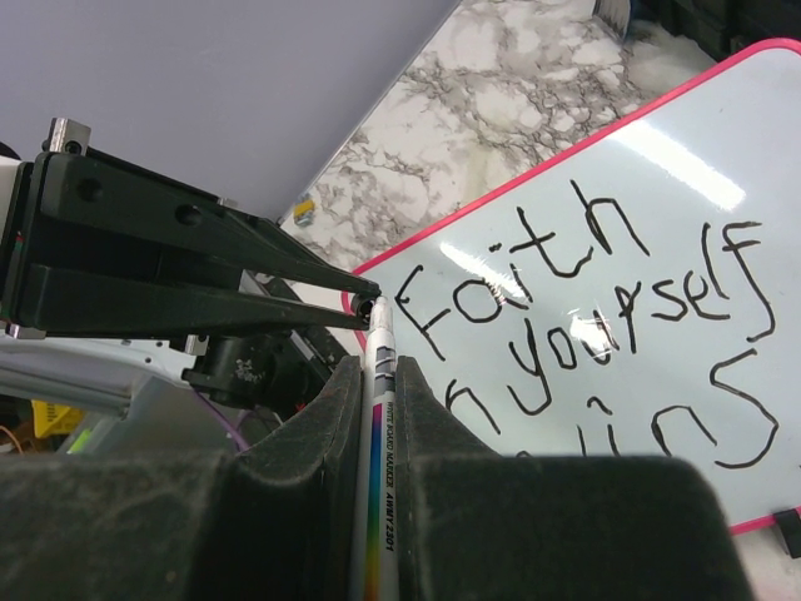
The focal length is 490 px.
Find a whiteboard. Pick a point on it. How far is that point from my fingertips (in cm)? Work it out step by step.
Where the fingertips would meet: pixel (383, 368), depth ≈ 14.9 cm
Whiteboard: pixel (605, 307), depth ≈ 33.5 cm
Ahead = object depth - fingertip depth = 33.5 - 14.9 = 18.6 cm
Right of the fingertips ≈ 14.4 cm
Down from the fingertips ≈ -1.7 cm
Distance = √(ahead² + right² + down²) = √(18.6² + 14.4² + (-1.7)²) = 23.6 cm
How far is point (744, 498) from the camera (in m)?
0.32
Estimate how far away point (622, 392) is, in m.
0.34
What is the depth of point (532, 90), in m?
0.59
